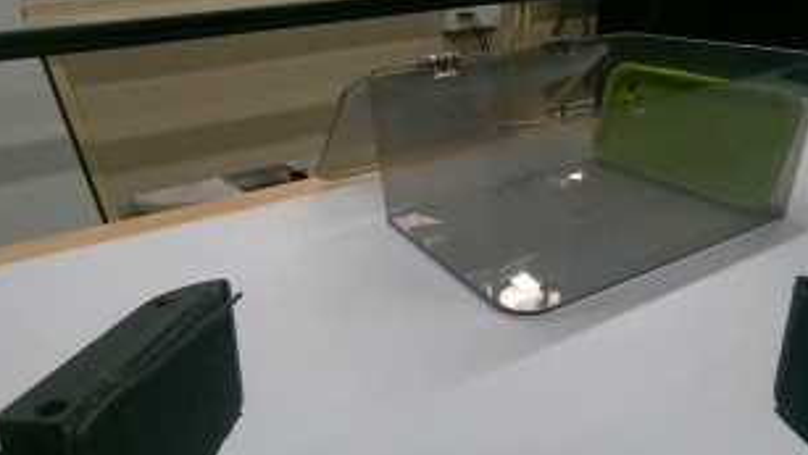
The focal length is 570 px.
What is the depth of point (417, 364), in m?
0.257
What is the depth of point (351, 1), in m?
1.083
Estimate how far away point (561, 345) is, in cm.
26.4
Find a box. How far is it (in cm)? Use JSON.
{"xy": [519, 219], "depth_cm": 25.7}
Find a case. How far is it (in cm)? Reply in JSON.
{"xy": [696, 135], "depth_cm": 28.8}
